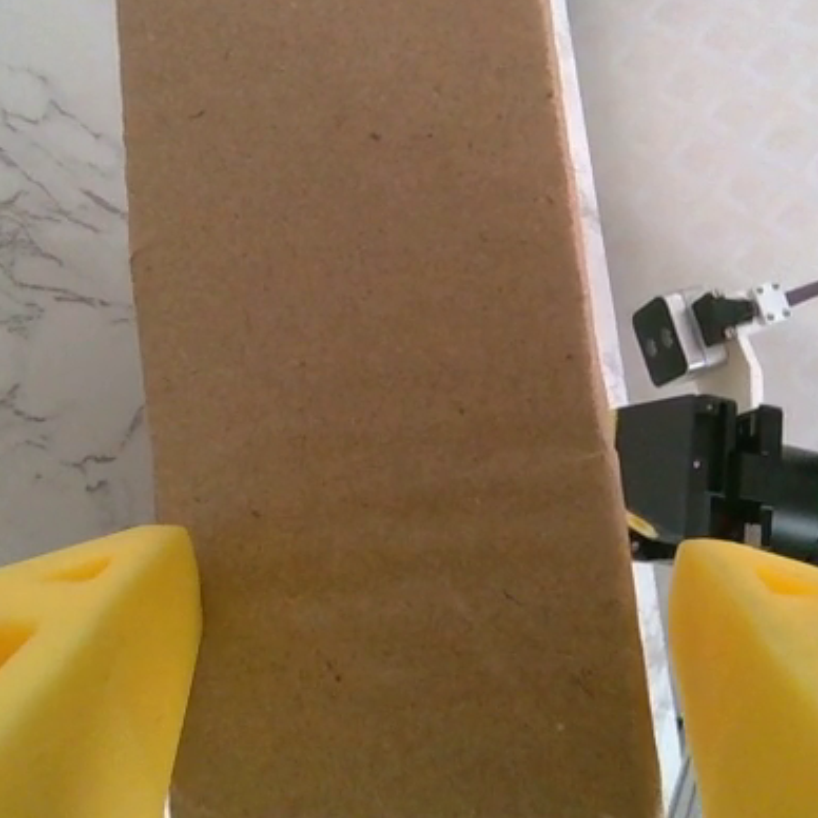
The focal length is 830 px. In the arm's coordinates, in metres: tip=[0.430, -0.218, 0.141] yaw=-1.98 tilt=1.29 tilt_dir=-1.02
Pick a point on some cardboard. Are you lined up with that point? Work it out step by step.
Cardboard: at (386, 471)
Going straight down, the gripper lands at: (437, 578)
Error right in the picture: about -0.011 m
Error up in the picture: about 0.010 m
Picture right, in the arm's axes = (cos(yaw), sin(yaw)) = (cos(-1.98), sin(-1.98)) = (-0.398, -0.917)
Picture up, in the arm's axes = (-sin(yaw), cos(yaw)) = (0.917, -0.398)
Move = error right * picture right + error up * picture up = -0.011 * (-0.398, -0.917) + 0.010 * (0.917, -0.398) = (0.014, 0.006) m
New position = tip + move = (0.430, -0.218) + (0.014, 0.006) = (0.444, -0.212) m
Length of the move = sqrt(0.014^2 + 0.006^2) = 0.015 m
Lined up (within 0.02 m)? 0.015 < 0.02, so yes
